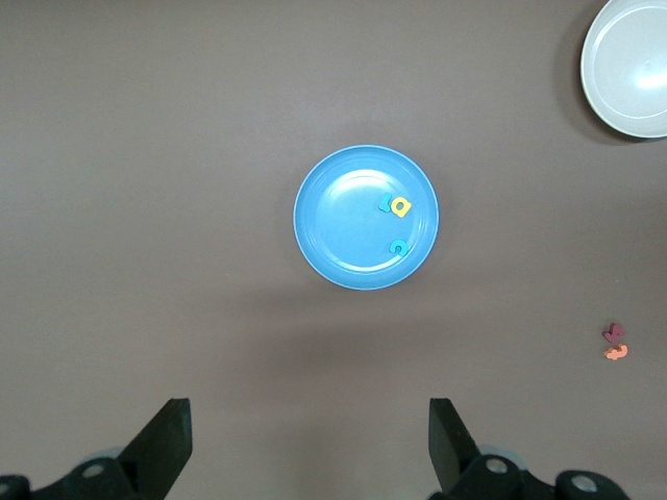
how far away is pixel (133, 302) from the camera in this shot
Options: 59.8 centimeters | 12.8 centimeters | 21.4 centimeters | 35.8 centimeters
-> 59.8 centimeters
Is the camera more than 30 centimeters away from pixel (475, 268)?
Options: No | Yes
-> Yes
distance camera pixel (627, 254)
Options: 13.1 centimeters | 27.5 centimeters | 57.7 centimeters
-> 57.7 centimeters
What's the distance from my viewpoint to pixel (603, 315)?
Options: 33.8 centimeters | 59.0 centimeters
-> 59.0 centimeters
